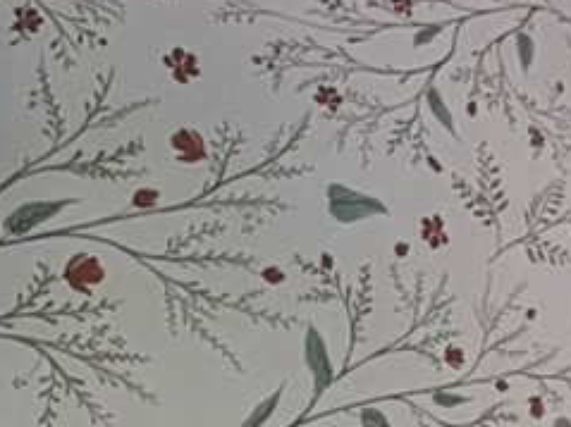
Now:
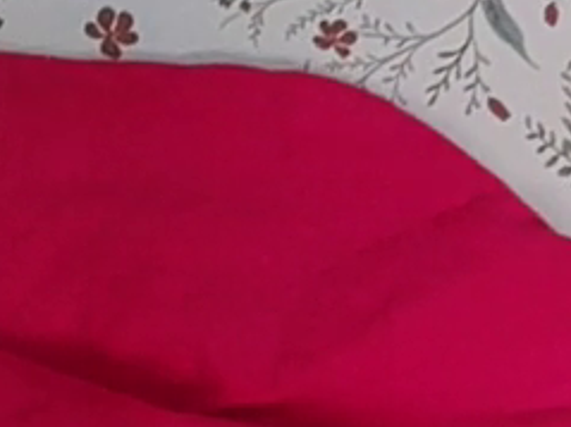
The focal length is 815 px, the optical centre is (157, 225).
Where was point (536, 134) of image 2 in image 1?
[459, 185]
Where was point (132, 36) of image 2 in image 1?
[195, 71]
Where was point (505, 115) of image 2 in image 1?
[438, 169]
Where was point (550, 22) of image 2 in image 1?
[471, 113]
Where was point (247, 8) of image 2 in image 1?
[271, 67]
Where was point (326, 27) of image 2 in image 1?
[322, 89]
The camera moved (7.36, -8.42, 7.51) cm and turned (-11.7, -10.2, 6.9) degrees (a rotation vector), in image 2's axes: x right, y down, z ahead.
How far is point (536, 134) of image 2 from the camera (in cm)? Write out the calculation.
Same point in image 1: (459, 185)
Lens distortion: too large to triangulate
Depth by eye: about 26.7 cm
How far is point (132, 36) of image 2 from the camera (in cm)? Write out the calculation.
Same point in image 1: (195, 71)
Lens distortion: small
Without the rotation = (195, 71) rotated by (11.7, 10.2, -6.9) degrees = (319, -130)
Disparity in x = 319 - 132 = 187 px
Pixels from centre = 319 - 157 = 162 px
Depth = (focal length * move right - pixels from centre * move ahead) / disparity = (815 * 7.36 - 162 * 7.51) / 187 = (5998.4 - 1216.62) / 187 = 4781.78 / 187 = 25.6 cm
